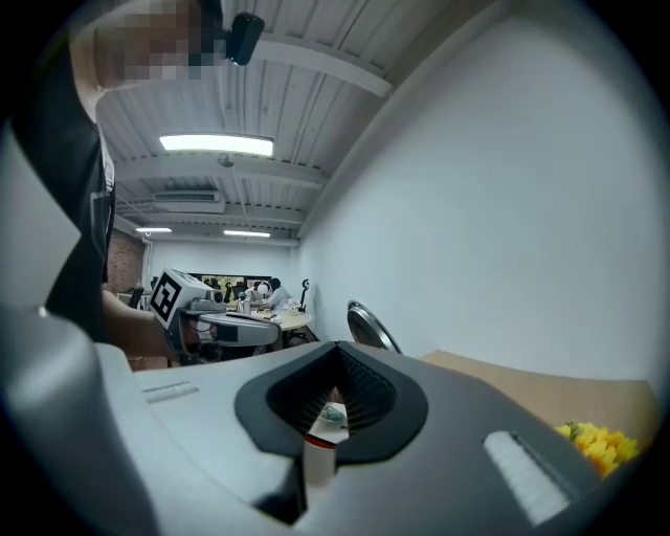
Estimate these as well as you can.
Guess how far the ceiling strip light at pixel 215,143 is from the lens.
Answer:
Approx. 99.0 centimetres.
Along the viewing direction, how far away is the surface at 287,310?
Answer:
Approx. 164.7 centimetres.
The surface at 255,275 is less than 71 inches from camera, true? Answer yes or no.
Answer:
No.
